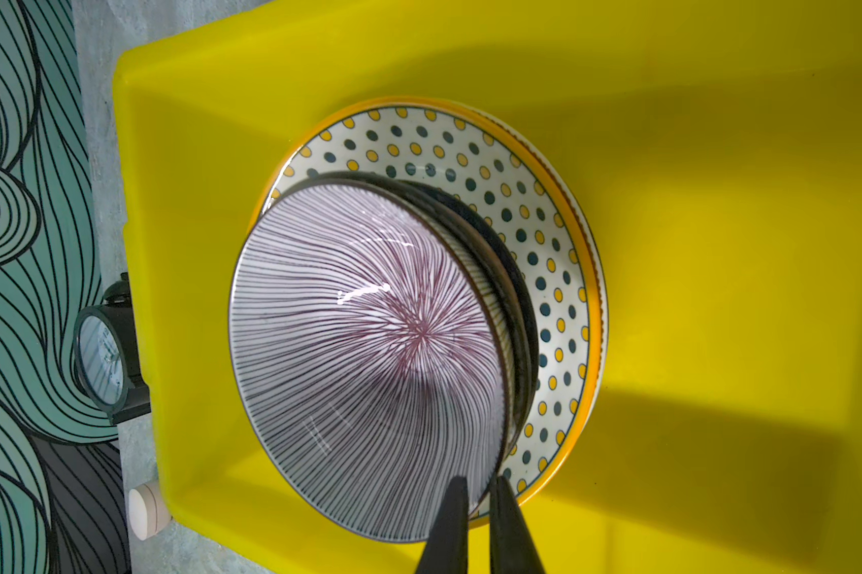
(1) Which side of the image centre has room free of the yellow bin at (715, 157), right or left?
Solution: left
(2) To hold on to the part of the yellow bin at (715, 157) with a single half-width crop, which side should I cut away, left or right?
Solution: left
